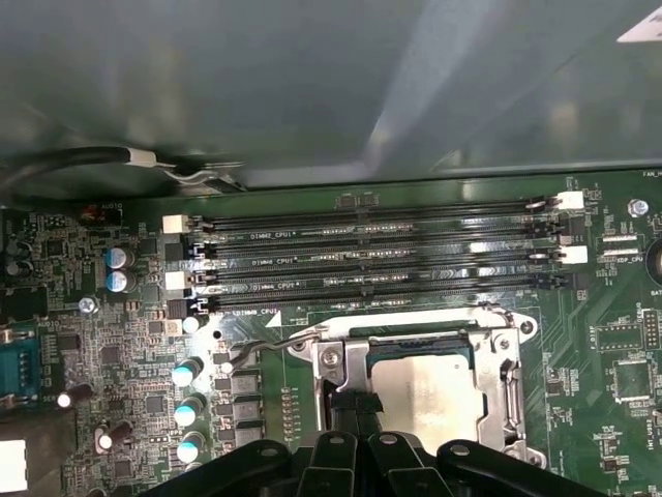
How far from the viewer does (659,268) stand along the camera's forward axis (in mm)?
168

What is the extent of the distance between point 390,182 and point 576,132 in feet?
0.227

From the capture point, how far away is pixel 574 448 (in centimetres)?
17.1

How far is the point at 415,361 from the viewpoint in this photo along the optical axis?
16.0 centimetres

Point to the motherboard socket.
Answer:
[509, 362]

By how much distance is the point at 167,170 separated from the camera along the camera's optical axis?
0.447 feet

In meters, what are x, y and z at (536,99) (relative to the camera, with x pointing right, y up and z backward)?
(0.047, 0.035, -0.092)

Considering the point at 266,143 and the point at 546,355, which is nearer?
the point at 266,143

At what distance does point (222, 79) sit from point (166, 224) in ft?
0.267

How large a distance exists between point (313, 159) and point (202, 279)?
0.203 feet

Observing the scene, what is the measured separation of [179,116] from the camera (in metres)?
0.097

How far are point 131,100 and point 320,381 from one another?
0.388 ft

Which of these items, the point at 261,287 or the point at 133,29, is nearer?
the point at 133,29

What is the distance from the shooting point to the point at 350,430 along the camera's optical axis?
0.444ft

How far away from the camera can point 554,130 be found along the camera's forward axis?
0.387 ft

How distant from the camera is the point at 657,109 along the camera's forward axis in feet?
0.340

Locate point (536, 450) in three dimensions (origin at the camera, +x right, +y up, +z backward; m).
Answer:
(0.086, -0.082, -0.169)

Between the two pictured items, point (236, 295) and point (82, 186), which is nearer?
point (82, 186)
